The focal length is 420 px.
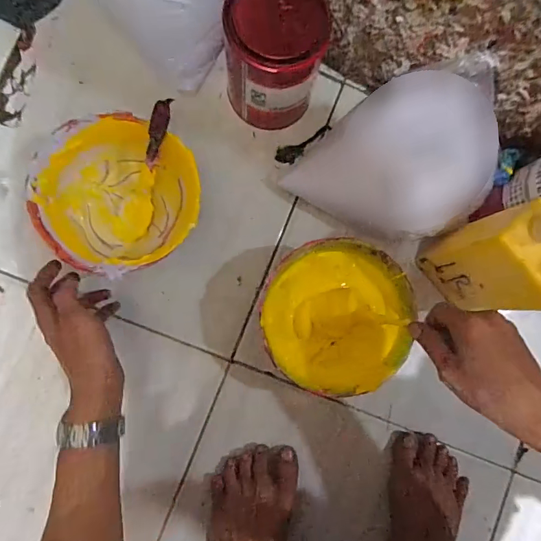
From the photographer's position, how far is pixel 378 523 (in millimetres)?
514

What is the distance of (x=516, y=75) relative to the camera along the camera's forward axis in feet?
1.384

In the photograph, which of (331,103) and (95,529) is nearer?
(95,529)

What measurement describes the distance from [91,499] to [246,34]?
45.6 cm

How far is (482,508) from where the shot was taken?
0.530 metres

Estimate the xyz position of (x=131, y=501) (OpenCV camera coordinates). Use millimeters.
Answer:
(-166, 279, 504)

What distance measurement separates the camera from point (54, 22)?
1.826 feet

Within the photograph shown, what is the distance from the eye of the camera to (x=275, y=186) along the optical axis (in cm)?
54.6

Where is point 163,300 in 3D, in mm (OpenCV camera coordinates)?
(-131, 38, 526)

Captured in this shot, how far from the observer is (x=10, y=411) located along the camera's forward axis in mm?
507

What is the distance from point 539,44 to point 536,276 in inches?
8.28

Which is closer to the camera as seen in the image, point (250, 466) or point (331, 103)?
point (250, 466)

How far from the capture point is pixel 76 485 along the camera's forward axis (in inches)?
14.20

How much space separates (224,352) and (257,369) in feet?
0.153

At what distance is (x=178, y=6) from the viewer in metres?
0.486

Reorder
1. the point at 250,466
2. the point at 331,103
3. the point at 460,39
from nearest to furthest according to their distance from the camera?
the point at 460,39 → the point at 250,466 → the point at 331,103

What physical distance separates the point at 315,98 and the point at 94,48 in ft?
0.946

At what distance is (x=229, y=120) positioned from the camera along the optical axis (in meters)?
0.551

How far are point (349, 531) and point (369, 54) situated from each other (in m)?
0.582

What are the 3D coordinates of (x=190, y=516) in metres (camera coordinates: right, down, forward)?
(-0.095, 0.298, 0.503)

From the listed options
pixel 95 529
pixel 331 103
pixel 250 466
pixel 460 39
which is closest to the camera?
pixel 95 529

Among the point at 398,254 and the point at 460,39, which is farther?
the point at 398,254

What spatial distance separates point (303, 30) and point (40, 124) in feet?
1.137
